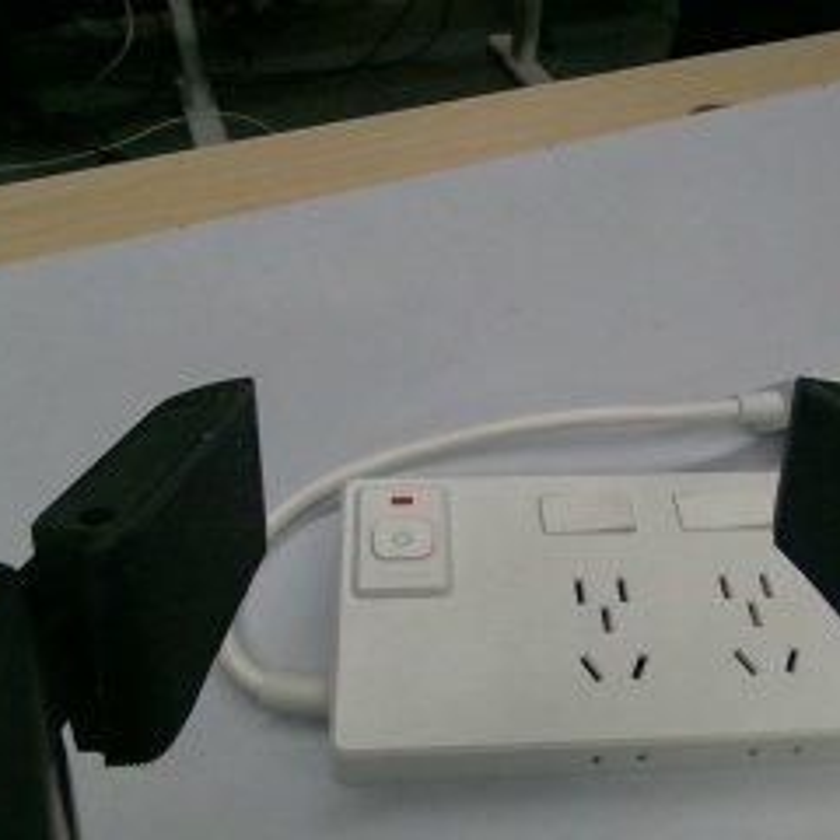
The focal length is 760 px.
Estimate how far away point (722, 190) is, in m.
0.402
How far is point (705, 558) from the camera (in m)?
0.233
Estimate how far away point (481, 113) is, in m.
0.471
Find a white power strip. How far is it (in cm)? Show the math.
Position in the image: (589, 631)
Edges: (635, 478), (642, 768)
Size in pixels = √((642 − 635)² + (768 − 478)²) = 290 px
Real size ≈ 8.7 cm
Distance from the camera = focal length × real size / size in pixels = 760 × 8.7 / 290 = 22.8 cm
